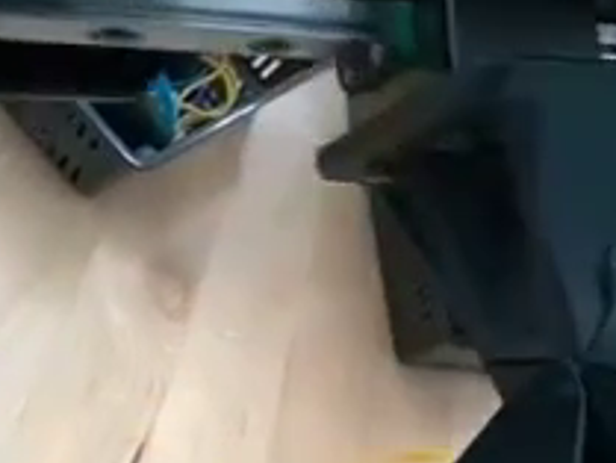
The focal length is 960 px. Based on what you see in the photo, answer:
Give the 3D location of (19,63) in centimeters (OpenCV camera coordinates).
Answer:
(-4.0, -2.4, 14.7)

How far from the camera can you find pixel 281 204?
0.48 meters

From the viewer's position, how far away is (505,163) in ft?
0.46

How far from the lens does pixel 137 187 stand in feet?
1.43

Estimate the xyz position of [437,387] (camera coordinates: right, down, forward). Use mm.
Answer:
(66, 78, 477)

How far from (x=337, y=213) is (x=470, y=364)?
104 mm

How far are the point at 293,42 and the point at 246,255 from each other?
0.32 m

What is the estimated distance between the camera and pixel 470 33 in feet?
0.42

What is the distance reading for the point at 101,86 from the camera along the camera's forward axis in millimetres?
155

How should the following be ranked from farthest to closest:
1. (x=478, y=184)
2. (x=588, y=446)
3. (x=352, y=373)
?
1. (x=352, y=373)
2. (x=478, y=184)
3. (x=588, y=446)

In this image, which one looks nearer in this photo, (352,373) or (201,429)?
(201,429)

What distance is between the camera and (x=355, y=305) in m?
0.47

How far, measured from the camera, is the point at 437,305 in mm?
434

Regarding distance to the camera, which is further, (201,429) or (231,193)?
(231,193)

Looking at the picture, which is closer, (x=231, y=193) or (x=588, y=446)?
(x=588, y=446)

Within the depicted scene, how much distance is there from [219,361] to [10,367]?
0.08m

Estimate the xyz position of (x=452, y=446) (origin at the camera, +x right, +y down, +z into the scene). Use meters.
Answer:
(0.071, 0.105, 0.463)

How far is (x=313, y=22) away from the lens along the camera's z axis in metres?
0.13

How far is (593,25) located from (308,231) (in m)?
0.35

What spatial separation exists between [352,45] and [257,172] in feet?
1.12

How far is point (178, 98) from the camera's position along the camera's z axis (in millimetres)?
413

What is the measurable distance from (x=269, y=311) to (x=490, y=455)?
36.7cm

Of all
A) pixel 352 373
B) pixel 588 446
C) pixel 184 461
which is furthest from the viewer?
pixel 352 373
